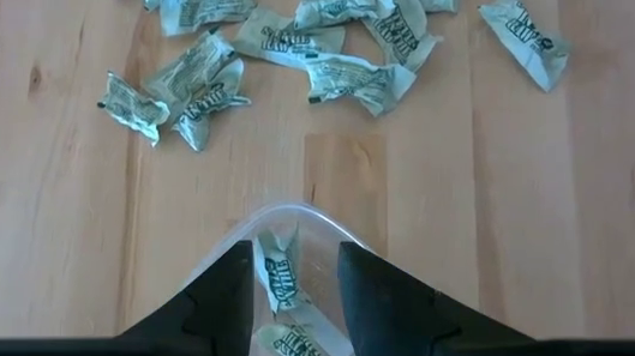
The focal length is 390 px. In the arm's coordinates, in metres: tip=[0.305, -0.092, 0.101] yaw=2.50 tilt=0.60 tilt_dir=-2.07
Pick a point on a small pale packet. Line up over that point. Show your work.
Small pale packet: at (342, 74)
Spot straight below the gripper: (298, 270)
Gap right in the picture ≈ 0.025 m
Gap up in the picture ≈ 0.100 m
Picture right, in the arm's axes = (cos(yaw), sin(yaw)) = (cos(2.50), sin(2.50)) = (-0.801, 0.598)
Picture up, in the arm's axes = (-sin(yaw), cos(yaw)) = (-0.598, -0.801)
Move = gap right × picture right + gap up × picture up = 0.025 × (-0.801, 0.598) + 0.100 × (-0.598, -0.801) = (-0.080, -0.065) m
New position = tip + move = (0.305, -0.092) + (-0.080, -0.065) = (0.225, -0.157) m
Length of the move = √((-0.080)² + (-0.065)²) = 0.103 m
Lined up before the move (within 0.02 m)? 0.103 ≥ 0.02, so no
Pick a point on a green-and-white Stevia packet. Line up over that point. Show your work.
Green-and-white Stevia packet: at (139, 113)
Spot straight below the gripper: (298, 270)
Gap right in the picture ≈ -0.087 m
Gap up in the picture ≈ 0.086 m
Picture right, in the arm's axes = (cos(yaw), sin(yaw)) = (cos(2.50), sin(2.50)) = (-0.801, 0.598)
Picture up, in the arm's axes = (-sin(yaw), cos(yaw)) = (-0.598, -0.801)
Move = gap right × picture right + gap up × picture up = -0.087 × (-0.801, 0.598) + 0.086 × (-0.598, -0.801) = (0.018, -0.121) m
New position = tip + move = (0.305, -0.092) + (0.018, -0.121) = (0.323, -0.213) m
Length of the move = √(0.018² + (-0.121)²) = 0.122 m
Lined up before the move (within 0.02 m)? 0.122 ≥ 0.02, so no
